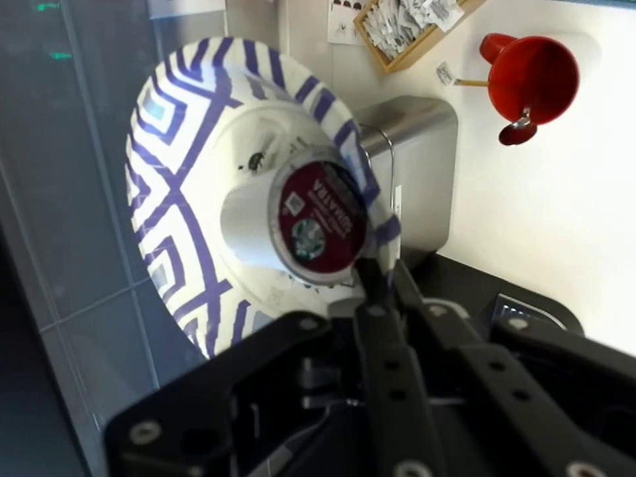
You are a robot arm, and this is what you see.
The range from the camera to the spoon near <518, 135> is 51 cm.
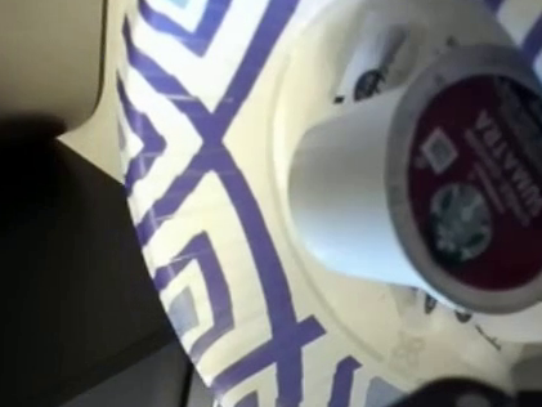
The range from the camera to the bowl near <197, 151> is 24 cm.
